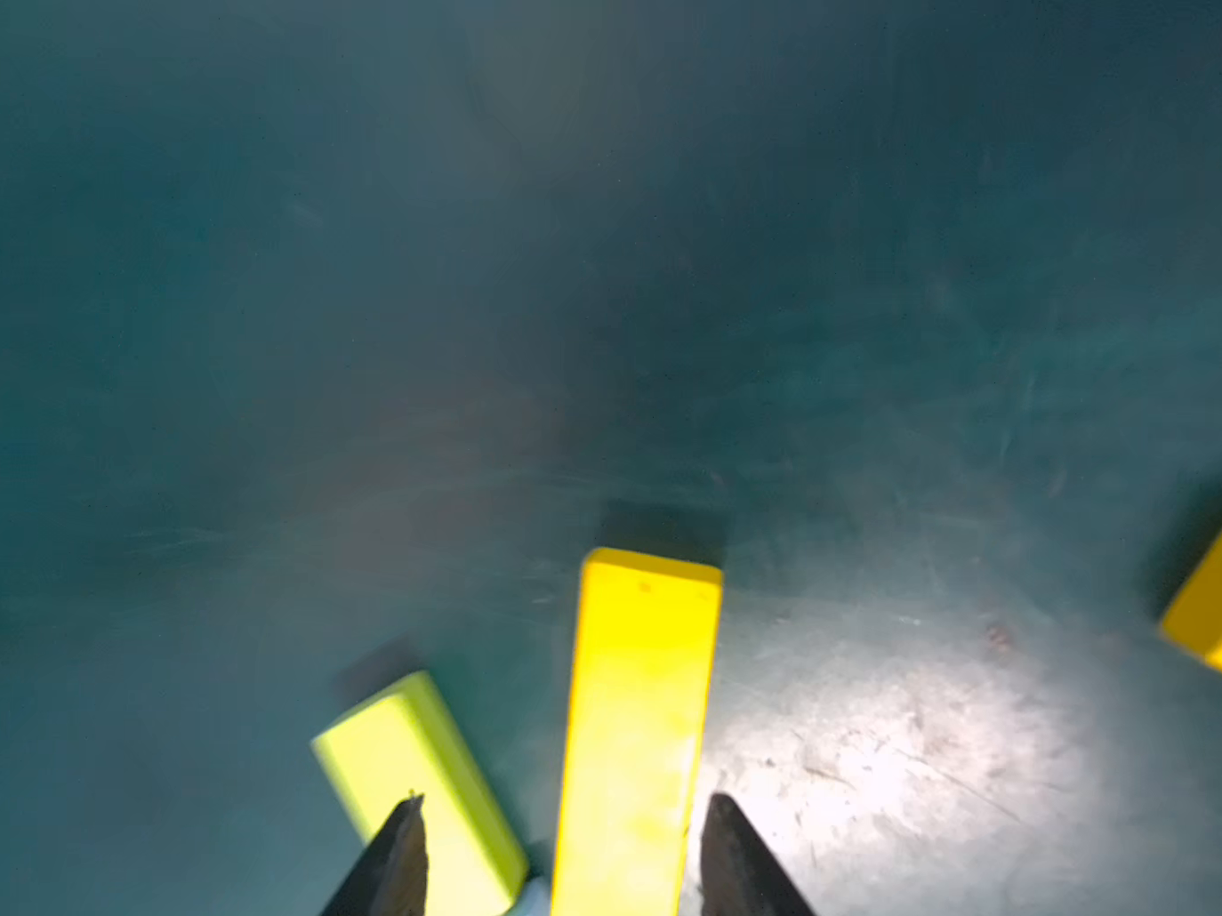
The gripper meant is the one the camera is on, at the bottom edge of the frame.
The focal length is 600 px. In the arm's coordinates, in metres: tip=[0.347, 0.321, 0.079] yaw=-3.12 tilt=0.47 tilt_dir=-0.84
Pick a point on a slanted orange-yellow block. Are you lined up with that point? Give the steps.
Slanted orange-yellow block: pixel (636, 741)
Where the gripper would land: (613, 729)
Error right in the picture: about 0.005 m
Error up in the picture: about -0.002 m
Picture right, in the arm's axes = (cos(yaw), sin(yaw)) = (cos(-3.12), sin(-3.12)) = (-1.000, -0.022)
Picture up, in the arm's axes = (-sin(yaw), cos(yaw)) = (0.022, -1.000)
Move = error right * picture right + error up * picture up = 0.005 * (-1.000, -0.022) + (-0.002) * (0.022, -1.000) = (-0.005, 0.002) m
Target = tip + move = (0.347, 0.321) + (-0.005, 0.002) = (0.342, 0.323) m
Distance to move = sqrt((-0.005)^2 + 0.002^2) = 0.005 m
Lined up (within 0.02 m)? 0.005 < 0.02, so yes
